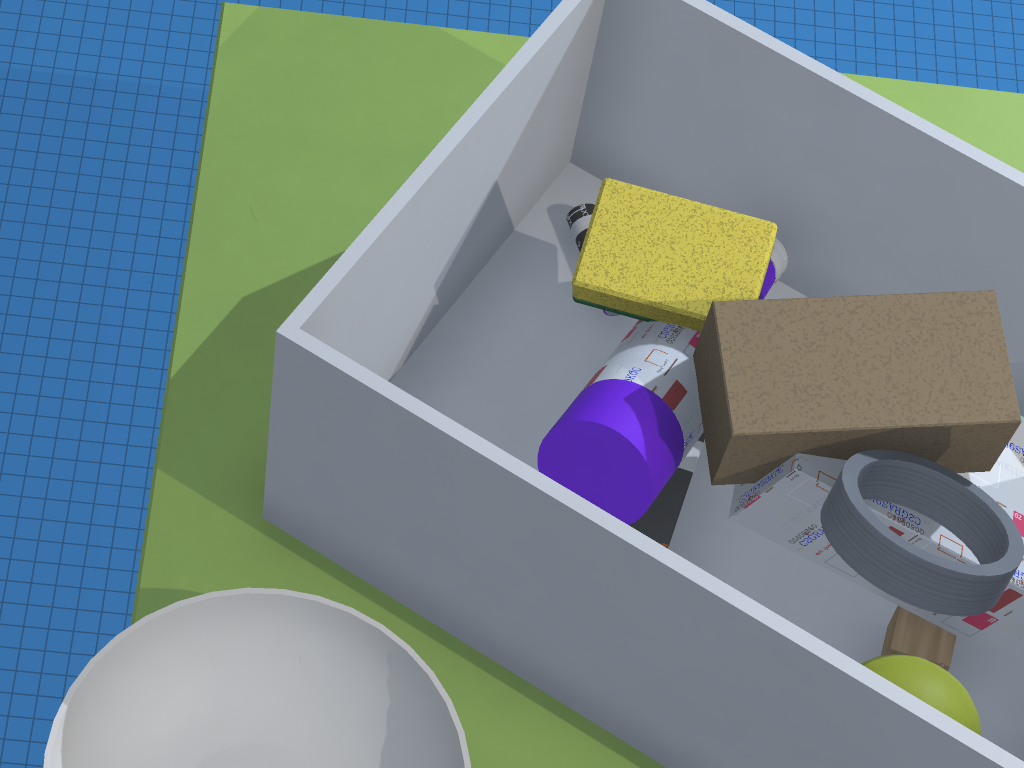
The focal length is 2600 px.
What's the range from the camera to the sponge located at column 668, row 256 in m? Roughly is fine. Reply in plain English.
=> 1.3 m from the camera.
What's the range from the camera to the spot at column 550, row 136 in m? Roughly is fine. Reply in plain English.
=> 1.4 m from the camera.
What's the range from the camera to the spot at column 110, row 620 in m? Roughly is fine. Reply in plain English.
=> 2.0 m from the camera.
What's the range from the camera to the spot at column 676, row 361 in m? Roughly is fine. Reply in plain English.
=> 1.3 m from the camera.
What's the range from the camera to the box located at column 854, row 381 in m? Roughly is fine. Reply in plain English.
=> 1.2 m from the camera.
